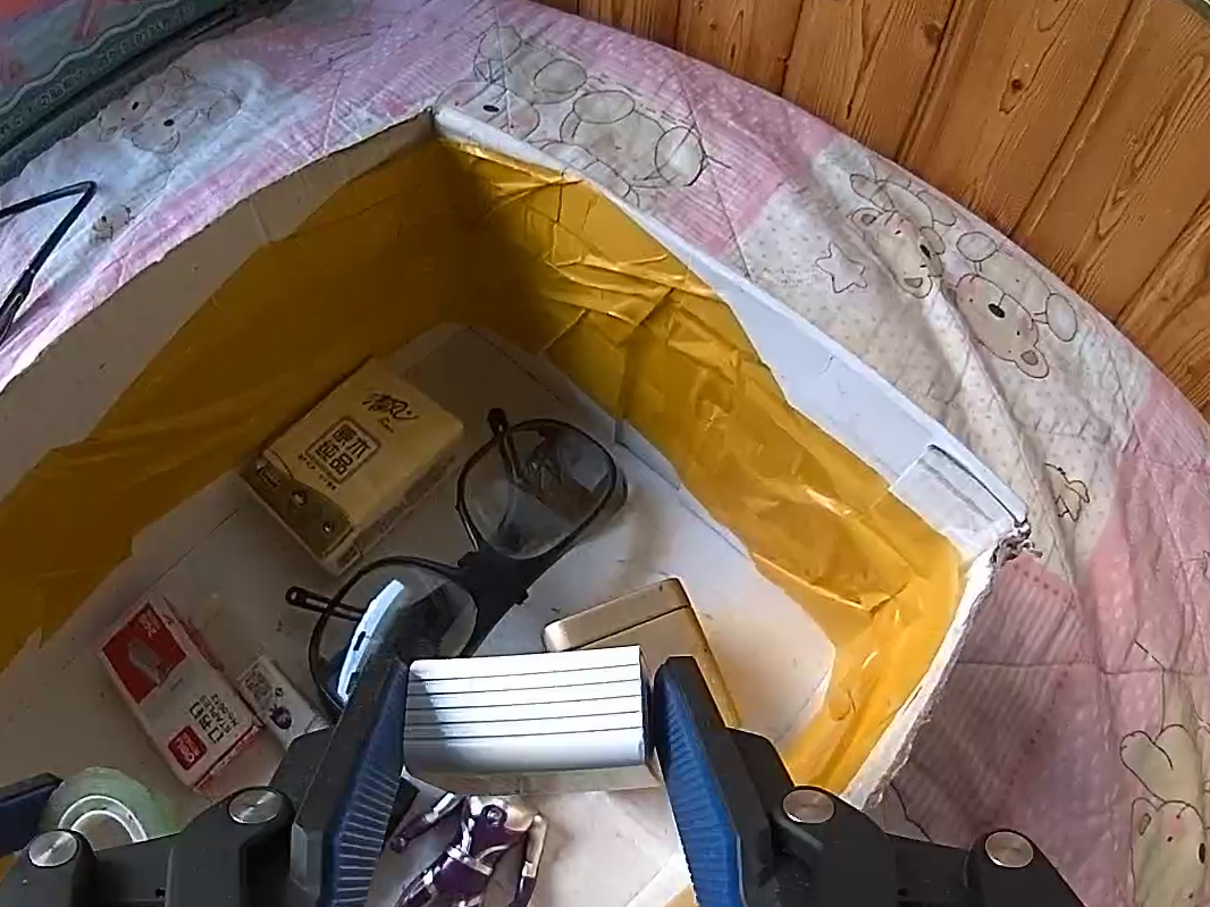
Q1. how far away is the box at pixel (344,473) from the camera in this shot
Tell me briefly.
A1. 0.251 m.

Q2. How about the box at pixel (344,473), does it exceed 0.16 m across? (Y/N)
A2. N

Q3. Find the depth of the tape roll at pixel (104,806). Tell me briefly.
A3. Looks like 0.136 m.

